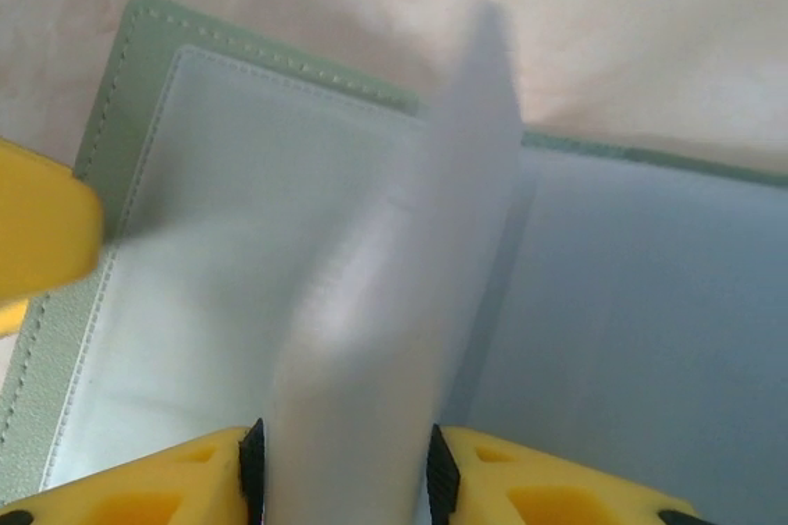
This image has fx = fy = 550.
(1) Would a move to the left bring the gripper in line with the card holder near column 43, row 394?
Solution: Yes.
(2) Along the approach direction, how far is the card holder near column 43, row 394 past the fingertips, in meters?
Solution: 0.032
